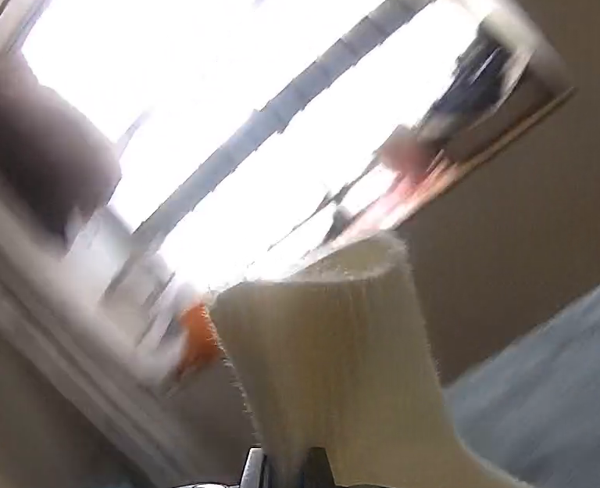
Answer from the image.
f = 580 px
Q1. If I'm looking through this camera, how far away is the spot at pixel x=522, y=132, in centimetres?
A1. 130

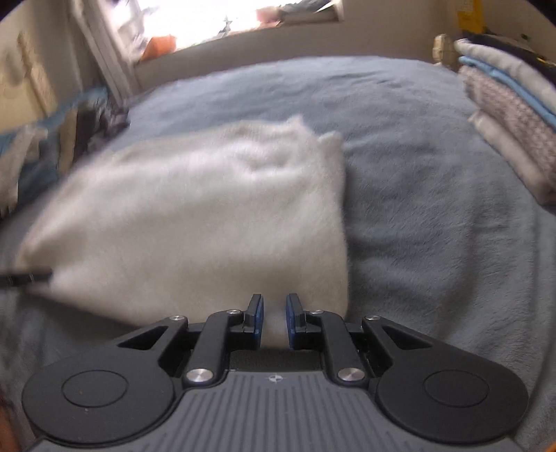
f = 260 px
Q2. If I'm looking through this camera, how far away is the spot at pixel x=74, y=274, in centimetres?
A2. 22

